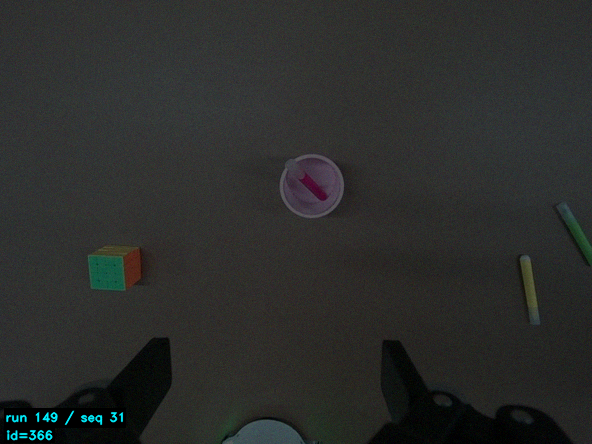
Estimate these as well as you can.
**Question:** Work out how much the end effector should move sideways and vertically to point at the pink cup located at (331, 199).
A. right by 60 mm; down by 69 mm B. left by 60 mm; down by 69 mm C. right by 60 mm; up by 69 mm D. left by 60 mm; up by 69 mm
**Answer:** C

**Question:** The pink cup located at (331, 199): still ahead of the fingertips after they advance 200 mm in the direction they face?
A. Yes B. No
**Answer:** A

